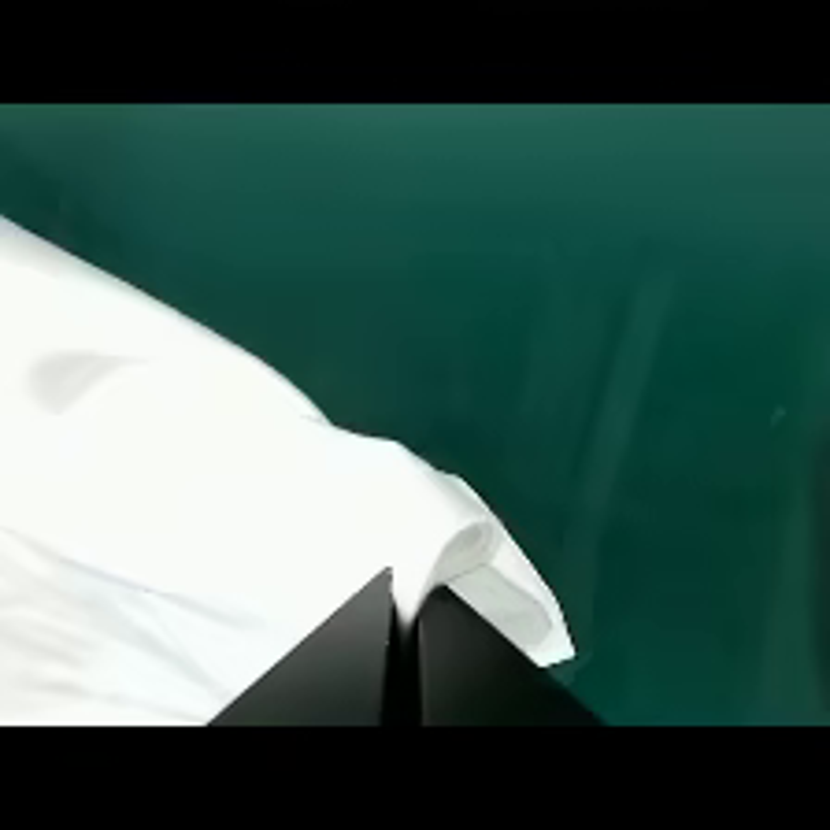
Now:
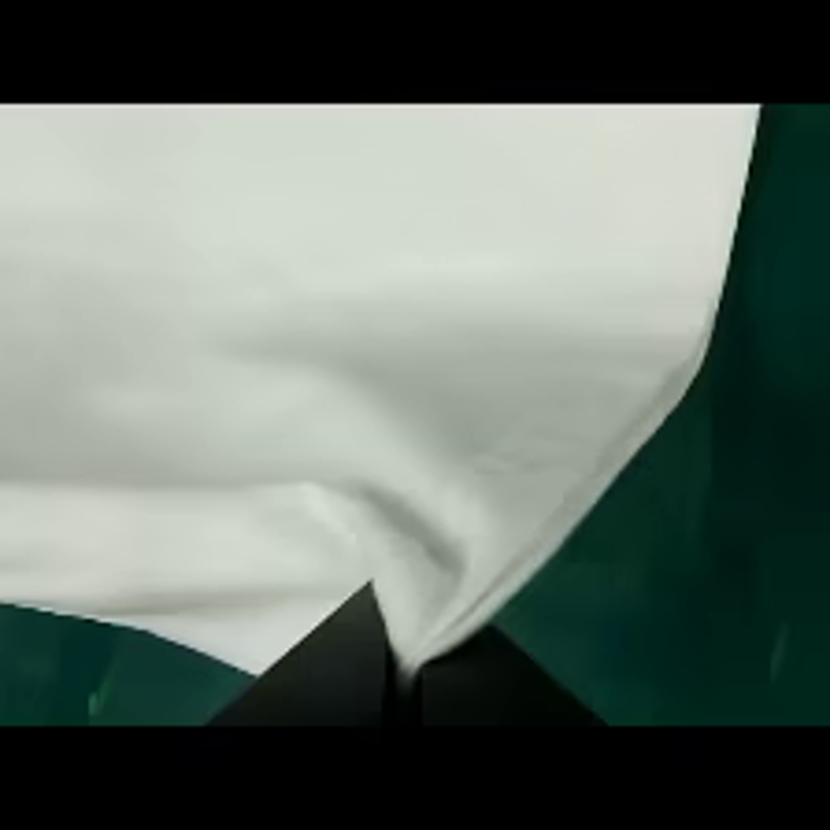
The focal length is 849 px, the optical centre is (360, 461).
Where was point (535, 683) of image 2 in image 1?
on the gripper
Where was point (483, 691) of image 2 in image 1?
on the gripper
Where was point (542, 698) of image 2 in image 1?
on the gripper
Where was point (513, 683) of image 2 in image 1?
on the gripper
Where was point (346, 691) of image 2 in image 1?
on the gripper
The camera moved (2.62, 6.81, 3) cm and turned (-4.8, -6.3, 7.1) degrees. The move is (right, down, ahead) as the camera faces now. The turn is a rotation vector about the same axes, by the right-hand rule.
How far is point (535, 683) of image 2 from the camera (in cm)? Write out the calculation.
Same point in image 1: it moves with the camera, so can't triangulate
Depth by eye ≈ 11.5 cm
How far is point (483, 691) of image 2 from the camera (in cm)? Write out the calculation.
Same point in image 1: it moves with the camera, so can't triangulate
Depth by eye ≈ 11.4 cm
